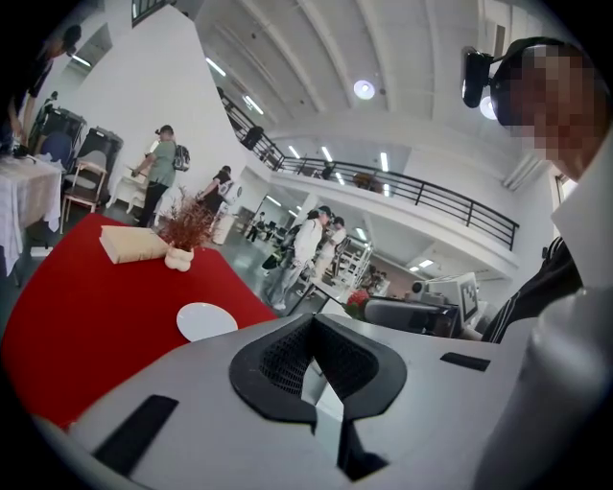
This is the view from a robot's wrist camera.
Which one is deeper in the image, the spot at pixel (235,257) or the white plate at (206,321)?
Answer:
spot at pixel (235,257)
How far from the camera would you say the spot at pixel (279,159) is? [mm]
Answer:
5081
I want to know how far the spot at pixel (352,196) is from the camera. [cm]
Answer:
344.9
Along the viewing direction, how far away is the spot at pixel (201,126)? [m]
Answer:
1.954
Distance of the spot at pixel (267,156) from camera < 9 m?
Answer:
yes
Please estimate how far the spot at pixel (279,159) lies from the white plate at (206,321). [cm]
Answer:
597.4
